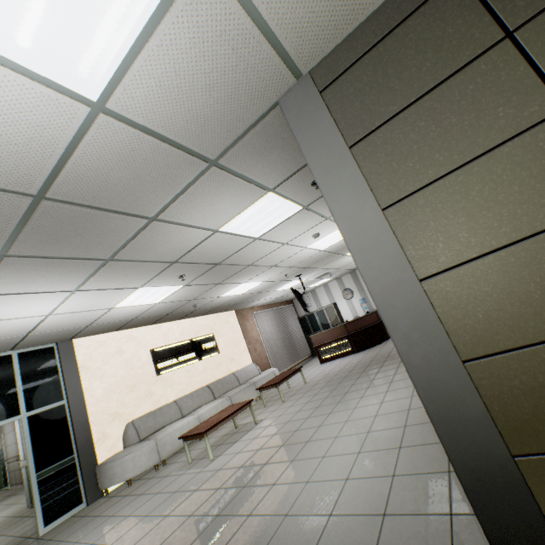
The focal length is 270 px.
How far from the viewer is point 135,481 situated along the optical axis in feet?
18.4

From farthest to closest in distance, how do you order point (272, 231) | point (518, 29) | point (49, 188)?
point (272, 231) > point (49, 188) > point (518, 29)

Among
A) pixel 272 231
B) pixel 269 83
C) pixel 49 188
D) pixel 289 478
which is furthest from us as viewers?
pixel 272 231

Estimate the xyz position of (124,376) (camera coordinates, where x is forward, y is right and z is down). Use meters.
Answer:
(6.82, -3.70, 2.61)

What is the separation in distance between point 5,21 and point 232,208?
234 cm

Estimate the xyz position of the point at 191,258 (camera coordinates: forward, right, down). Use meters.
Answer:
(4.43, -1.32, -0.23)

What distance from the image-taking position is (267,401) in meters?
8.17

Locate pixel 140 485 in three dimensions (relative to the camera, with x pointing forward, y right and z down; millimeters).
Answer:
(5215, -2518, 4082)

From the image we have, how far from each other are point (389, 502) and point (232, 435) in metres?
4.59

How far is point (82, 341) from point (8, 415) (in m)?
1.77

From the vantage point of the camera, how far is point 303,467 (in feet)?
11.4

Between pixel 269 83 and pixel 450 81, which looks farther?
pixel 269 83

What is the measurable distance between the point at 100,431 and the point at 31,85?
6.80 meters

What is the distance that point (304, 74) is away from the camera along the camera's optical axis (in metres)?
2.01

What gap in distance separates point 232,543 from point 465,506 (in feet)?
6.81

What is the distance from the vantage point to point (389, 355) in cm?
781

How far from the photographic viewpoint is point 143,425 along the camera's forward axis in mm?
6434

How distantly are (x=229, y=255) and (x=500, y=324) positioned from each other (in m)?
4.07

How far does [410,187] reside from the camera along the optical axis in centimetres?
167

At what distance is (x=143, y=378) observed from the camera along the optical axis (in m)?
7.16

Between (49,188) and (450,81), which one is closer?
(450,81)

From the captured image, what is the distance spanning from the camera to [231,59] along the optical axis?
1.71m

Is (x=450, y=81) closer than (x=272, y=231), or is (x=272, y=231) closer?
(x=450, y=81)
